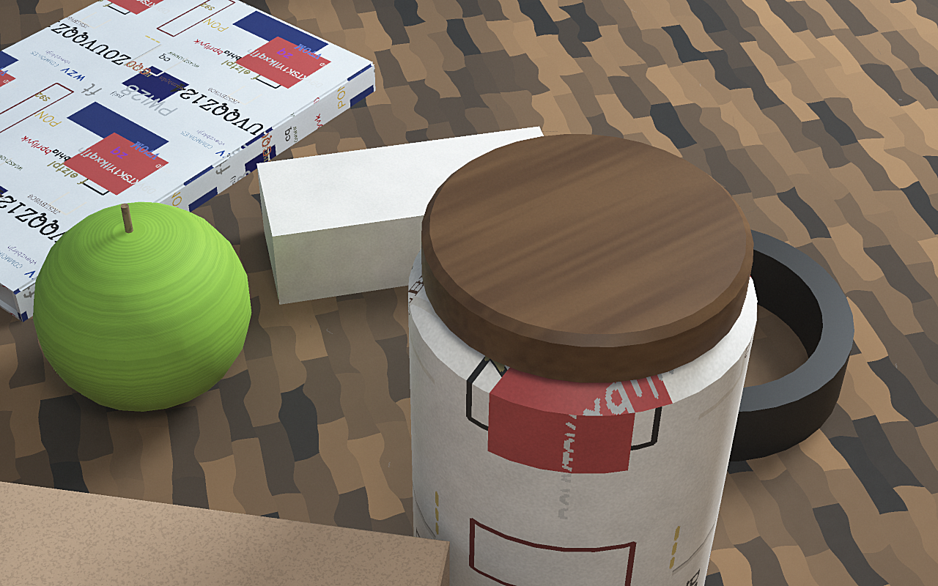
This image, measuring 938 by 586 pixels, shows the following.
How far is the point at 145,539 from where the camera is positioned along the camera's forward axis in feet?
1.21

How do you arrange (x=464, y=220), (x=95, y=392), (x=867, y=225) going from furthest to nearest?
1. (x=867, y=225)
2. (x=95, y=392)
3. (x=464, y=220)

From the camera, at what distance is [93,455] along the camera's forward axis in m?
0.47

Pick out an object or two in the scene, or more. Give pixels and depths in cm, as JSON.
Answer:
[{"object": "jar", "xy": [577, 363], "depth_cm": 31.4}]

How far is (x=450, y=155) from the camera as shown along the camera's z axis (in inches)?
21.43

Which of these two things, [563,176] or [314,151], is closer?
[563,176]

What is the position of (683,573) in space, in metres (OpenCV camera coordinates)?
(0.057, 0.074, 0.377)

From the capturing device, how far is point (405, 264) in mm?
530

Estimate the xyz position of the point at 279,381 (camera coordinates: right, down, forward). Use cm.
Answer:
(-6.6, 3.1, 49.9)

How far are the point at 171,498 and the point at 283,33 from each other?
25.9 centimetres

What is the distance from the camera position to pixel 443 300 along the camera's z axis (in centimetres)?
32.7

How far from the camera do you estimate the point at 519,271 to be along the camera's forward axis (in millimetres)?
326

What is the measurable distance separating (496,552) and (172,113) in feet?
0.99

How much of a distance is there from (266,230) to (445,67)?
0.15 metres

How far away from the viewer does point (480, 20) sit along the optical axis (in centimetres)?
68.0

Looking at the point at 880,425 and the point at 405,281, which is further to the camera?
the point at 405,281

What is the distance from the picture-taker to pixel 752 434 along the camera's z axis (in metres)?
0.47

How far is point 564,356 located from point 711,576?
155mm
